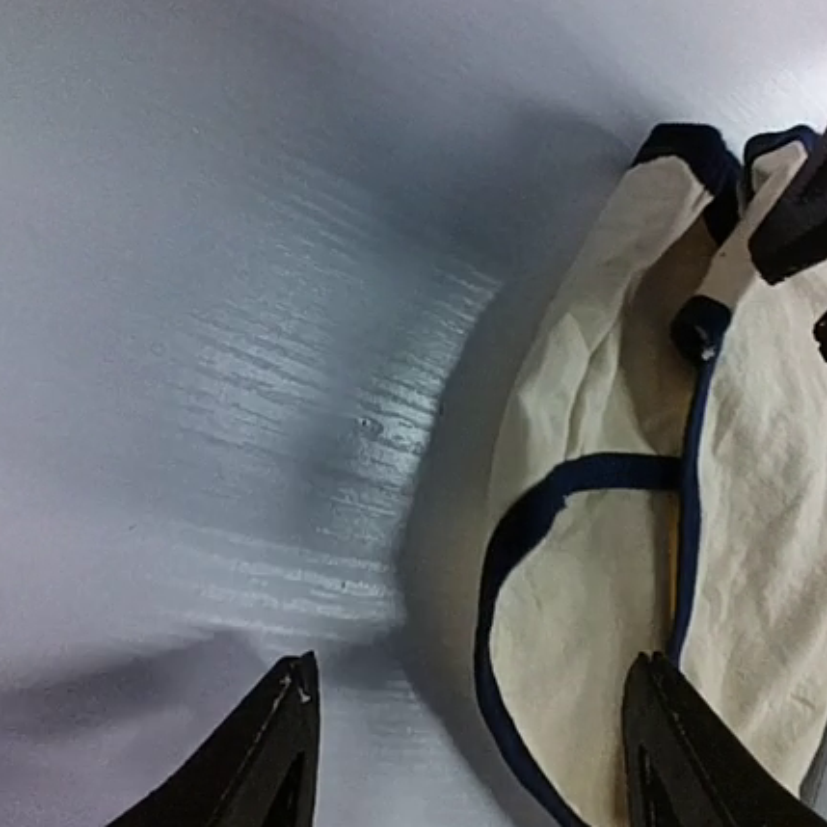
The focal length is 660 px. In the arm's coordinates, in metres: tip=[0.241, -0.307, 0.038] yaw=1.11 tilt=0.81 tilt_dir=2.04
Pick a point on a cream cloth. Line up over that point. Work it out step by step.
Cream cloth: pixel (802, 440)
Spot straight below the gripper: (392, 650)
Gap right in the picture: about 0.123 m
Gap up in the picture: about 0.042 m
Picture right, in the arm's axes = (cos(yaw), sin(yaw)) = (cos(1.11), sin(1.11)) = (0.445, 0.896)
Picture up, in the arm's axes = (-sin(yaw), cos(yaw)) = (-0.896, 0.445)
Move = gap right * picture right + gap up * picture up = 0.123 * (0.445, 0.896) + 0.042 * (-0.896, 0.445) = (0.017, 0.129) m
New position = tip + move = (0.241, -0.307) + (0.017, 0.129) = (0.258, -0.178) m
Distance to move = sqrt(0.017^2 + 0.129^2) = 0.130 m
Lined up to begin with (within 0.02 m)? 0.130 >= 0.02, so no
